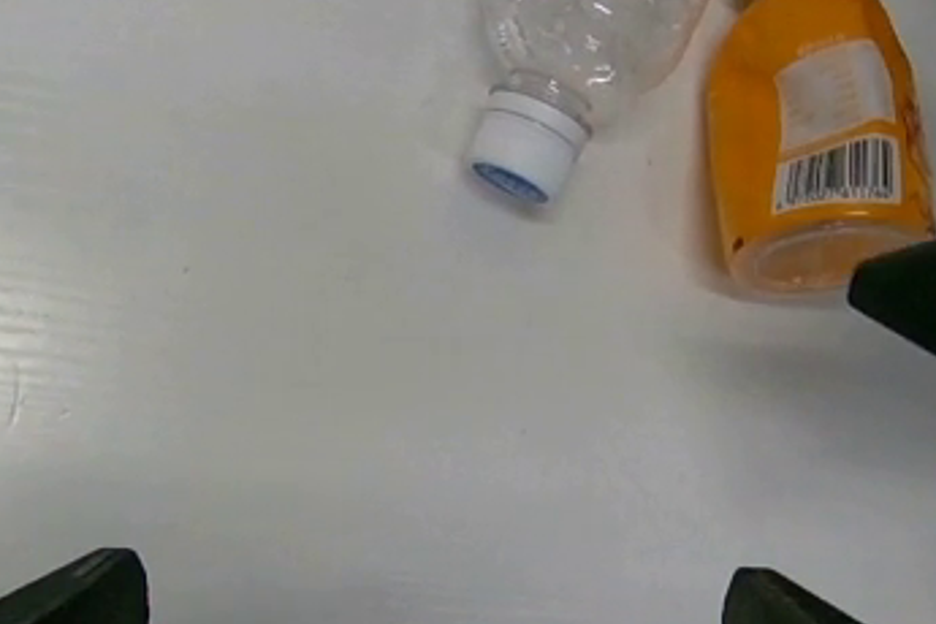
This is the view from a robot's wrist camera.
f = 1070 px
To grab the orange bottle, do I steer left or right? Answer: Right.
Determine the axial distance between the fingertips and the orange bottle. Answer: Approximately 0.201 metres.
